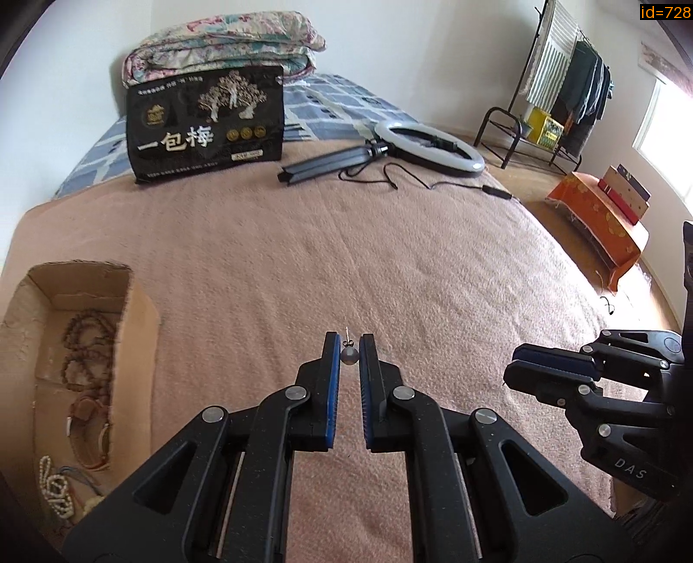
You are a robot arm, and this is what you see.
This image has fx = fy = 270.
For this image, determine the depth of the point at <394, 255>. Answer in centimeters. 28.2 cm
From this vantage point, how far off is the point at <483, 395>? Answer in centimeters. 19.1 cm
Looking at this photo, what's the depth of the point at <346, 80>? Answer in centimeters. 107.0 cm
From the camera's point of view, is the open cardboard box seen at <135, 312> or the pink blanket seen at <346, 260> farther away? the pink blanket
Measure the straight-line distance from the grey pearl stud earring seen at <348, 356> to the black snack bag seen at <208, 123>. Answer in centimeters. 35.8 cm
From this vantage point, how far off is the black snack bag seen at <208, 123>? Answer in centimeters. 29.2 cm
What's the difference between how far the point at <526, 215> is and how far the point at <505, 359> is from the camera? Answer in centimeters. 20.8 cm
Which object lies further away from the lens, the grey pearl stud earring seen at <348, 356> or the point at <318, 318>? the point at <318, 318>
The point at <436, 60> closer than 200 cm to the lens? yes
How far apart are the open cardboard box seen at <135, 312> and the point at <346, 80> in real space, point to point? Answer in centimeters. 136.3 cm
